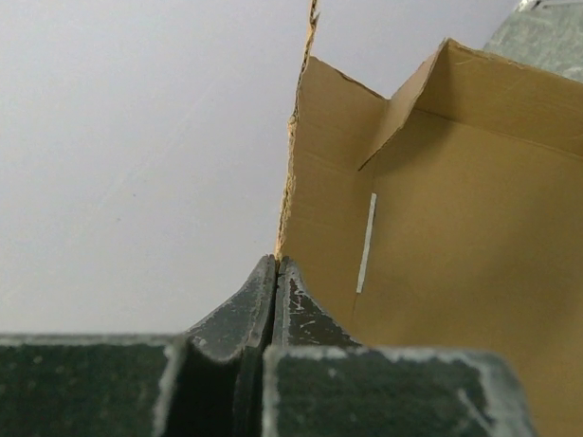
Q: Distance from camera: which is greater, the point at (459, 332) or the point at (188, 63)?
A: point at (188, 63)
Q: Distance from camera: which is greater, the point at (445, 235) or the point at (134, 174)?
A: point at (134, 174)
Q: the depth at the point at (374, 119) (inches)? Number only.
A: 9.0
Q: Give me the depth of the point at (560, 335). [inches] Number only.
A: 10.0
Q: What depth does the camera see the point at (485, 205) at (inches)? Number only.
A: 10.0
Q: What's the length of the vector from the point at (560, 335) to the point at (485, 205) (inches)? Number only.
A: 3.8
